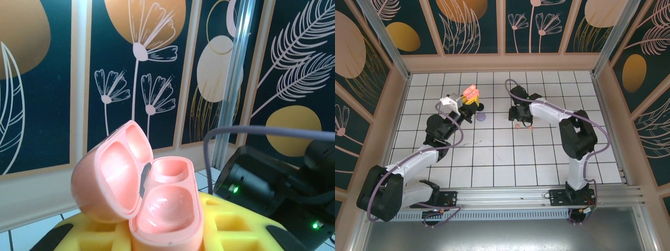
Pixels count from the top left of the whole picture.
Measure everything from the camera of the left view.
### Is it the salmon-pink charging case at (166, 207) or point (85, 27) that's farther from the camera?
point (85, 27)

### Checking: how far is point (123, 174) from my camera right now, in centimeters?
7.4cm

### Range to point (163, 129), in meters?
0.696m

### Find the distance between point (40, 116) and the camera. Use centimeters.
45.2cm

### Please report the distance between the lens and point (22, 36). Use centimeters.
39.6cm

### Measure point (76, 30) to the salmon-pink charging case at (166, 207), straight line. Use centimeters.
49.4cm

